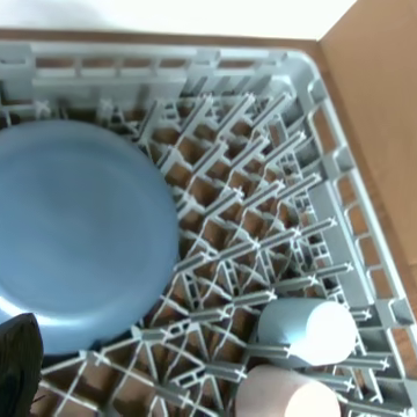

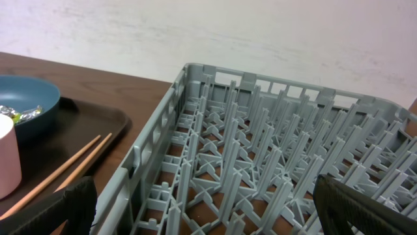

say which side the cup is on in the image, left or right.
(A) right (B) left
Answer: B
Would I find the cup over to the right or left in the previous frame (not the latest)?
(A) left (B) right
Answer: B
